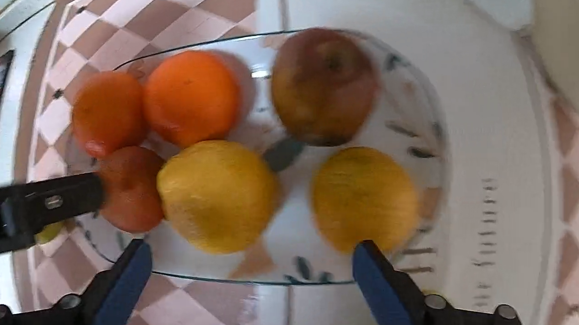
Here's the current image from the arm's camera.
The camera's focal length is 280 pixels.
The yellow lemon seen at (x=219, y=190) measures six centimetres across.
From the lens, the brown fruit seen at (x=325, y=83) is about thirteen centimetres away.
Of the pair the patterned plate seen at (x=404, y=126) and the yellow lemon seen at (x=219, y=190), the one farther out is the patterned plate.
